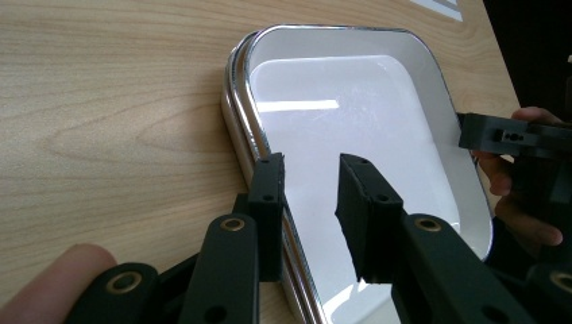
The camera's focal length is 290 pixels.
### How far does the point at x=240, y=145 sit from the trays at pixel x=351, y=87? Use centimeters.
roughly 9.5 centimeters

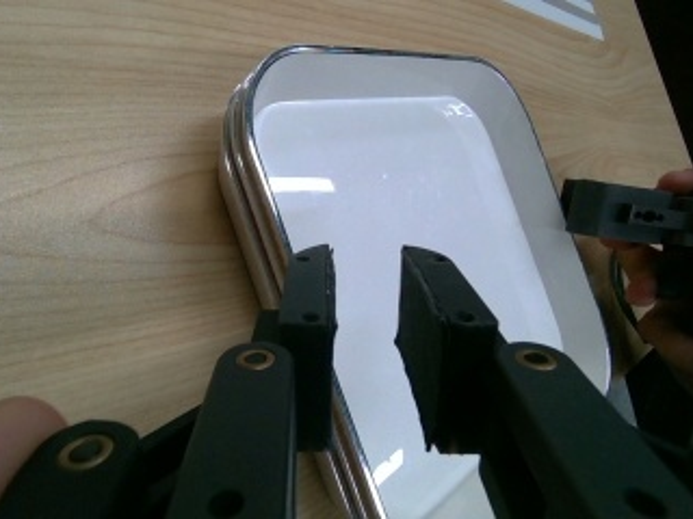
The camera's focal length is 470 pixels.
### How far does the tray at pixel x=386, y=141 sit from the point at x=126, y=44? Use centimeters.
roughly 9.7 centimeters

